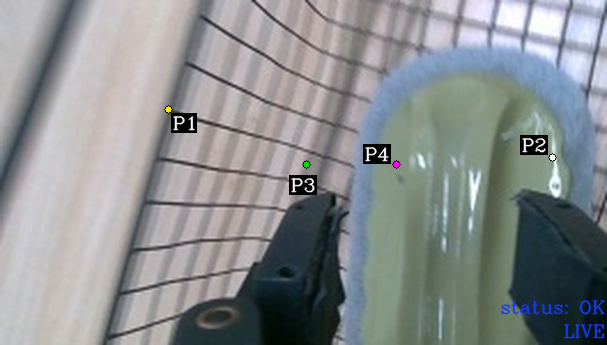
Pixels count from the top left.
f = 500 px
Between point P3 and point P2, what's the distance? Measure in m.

Looks like 0.104 meters.

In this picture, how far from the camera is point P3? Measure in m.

Around 0.211 meters.

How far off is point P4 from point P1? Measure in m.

Straight line: 0.138 meters.

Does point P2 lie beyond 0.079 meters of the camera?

Yes.

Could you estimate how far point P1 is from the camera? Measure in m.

Roughly 0.247 meters from the viewpoint.

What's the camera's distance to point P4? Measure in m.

Roughly 0.146 meters.

